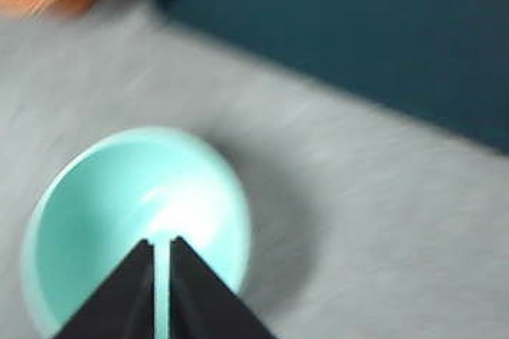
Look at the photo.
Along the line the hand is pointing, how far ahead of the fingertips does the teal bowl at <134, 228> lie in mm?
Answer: roughly 229 mm
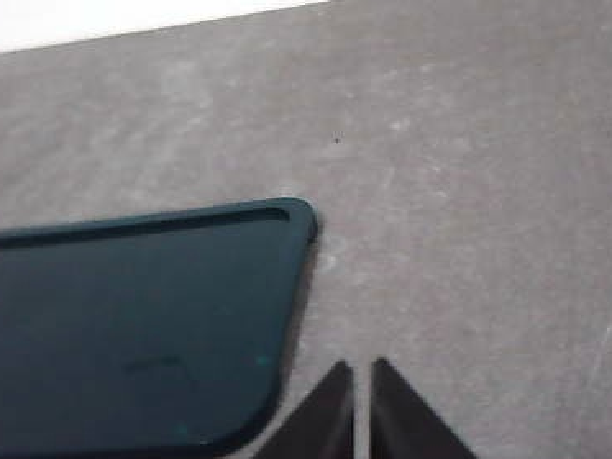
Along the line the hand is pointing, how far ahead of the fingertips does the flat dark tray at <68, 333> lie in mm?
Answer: roughly 196 mm
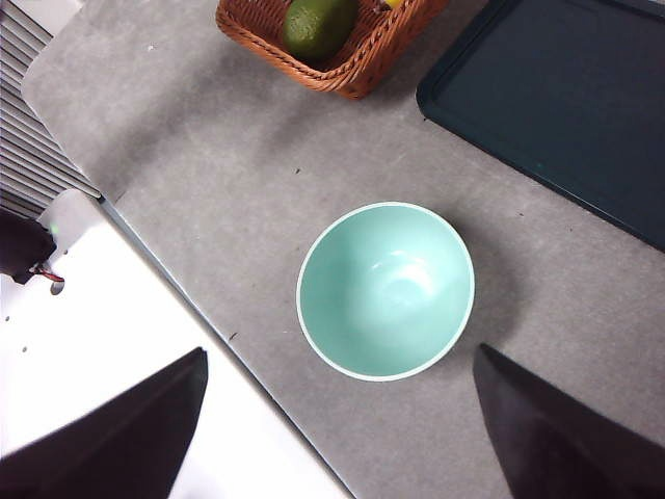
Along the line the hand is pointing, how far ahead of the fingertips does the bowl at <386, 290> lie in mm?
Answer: roughly 217 mm
